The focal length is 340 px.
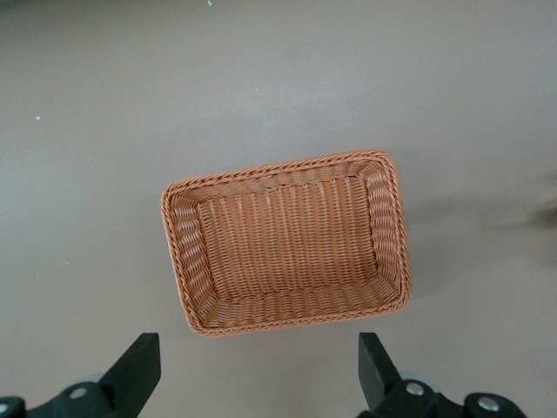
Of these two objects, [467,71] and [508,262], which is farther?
[508,262]

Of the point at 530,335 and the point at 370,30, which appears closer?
the point at 370,30

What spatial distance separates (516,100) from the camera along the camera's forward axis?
1.663 feet

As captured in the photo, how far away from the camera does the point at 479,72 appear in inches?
19.82

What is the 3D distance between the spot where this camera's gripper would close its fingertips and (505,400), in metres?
0.10

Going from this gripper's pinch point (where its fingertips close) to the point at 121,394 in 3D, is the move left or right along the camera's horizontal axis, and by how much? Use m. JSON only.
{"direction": "left", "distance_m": 0.045}

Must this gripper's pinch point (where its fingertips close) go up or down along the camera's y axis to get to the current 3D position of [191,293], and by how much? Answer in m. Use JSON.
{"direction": "down", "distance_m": 0.062}

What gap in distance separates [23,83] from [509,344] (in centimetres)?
90.2

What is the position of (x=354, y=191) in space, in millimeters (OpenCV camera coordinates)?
(116, -34, 532)

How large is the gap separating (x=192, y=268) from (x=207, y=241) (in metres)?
0.05

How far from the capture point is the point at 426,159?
525 millimetres

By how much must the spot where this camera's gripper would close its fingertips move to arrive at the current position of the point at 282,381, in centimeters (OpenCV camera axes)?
(1.2, 23.3, 42.3)

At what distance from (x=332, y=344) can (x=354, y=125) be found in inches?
14.31

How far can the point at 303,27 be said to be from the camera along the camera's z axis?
505 millimetres

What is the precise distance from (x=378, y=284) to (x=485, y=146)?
271mm

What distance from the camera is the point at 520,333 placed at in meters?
0.56

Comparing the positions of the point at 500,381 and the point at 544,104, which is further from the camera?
the point at 500,381

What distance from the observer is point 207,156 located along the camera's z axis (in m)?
0.54

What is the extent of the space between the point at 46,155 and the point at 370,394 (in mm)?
615

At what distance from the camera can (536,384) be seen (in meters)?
0.57

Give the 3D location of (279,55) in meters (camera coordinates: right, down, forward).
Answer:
(-0.002, -0.240, 0.512)

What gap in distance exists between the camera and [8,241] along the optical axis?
572mm

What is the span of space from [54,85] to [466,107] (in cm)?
64.5

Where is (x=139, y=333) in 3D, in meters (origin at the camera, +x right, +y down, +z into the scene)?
(-0.247, 0.210, 0.585)

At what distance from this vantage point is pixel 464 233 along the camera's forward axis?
0.54 metres
